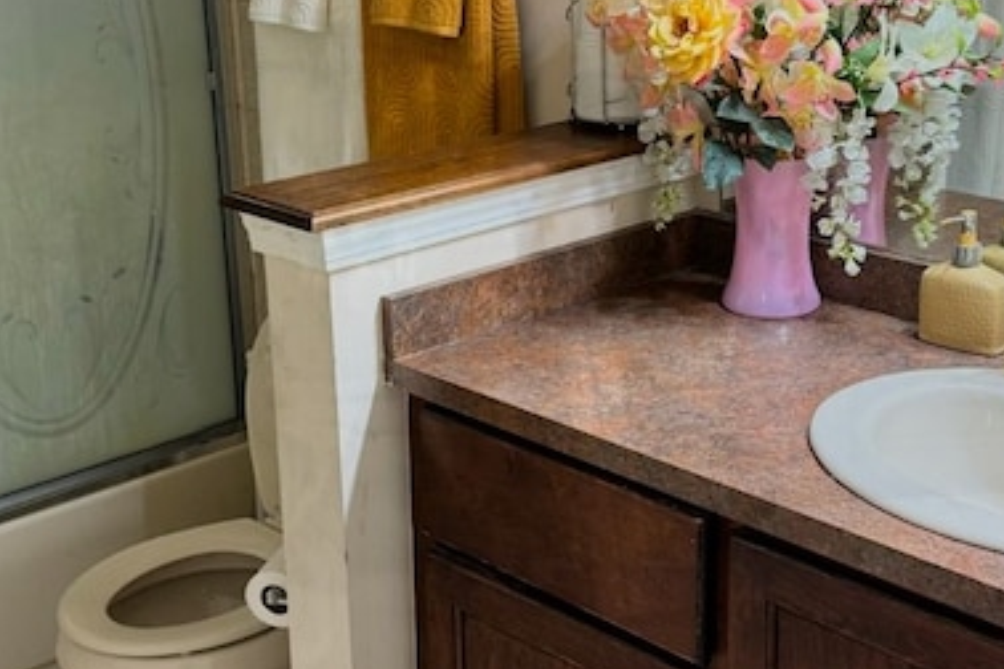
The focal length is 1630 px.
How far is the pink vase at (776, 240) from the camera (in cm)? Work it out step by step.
Edge pixels: (779, 161), (778, 322)
Physical span ≈ 18.8 cm
Span in the image = √((779 - 778)² + (322 - 161)²) = 161 px
Distance = focal length · physical span / span in the image = 1630 · 18.8 / 161 = 190.3 cm
